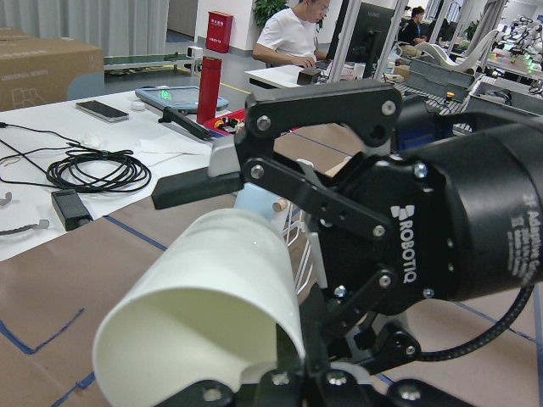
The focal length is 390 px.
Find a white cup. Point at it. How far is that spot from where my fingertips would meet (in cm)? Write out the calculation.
Where the fingertips would meet: at (304, 346), depth ≈ 16.0 cm
White cup: at (197, 320), depth ≈ 19.2 cm
Forward = object depth − fingertip depth = 19.2 − 16.0 = 3.2 cm
Right of the fingertips ≈ -5.0 cm
Down from the fingertips ≈ -0.1 cm
Total distance = √(forward² + right² + down²) = √(3.2² + (-5.0)² + (-0.1)²) = 5.9 cm
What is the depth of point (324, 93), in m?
0.151
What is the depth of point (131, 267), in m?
0.592
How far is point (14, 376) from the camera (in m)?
0.415
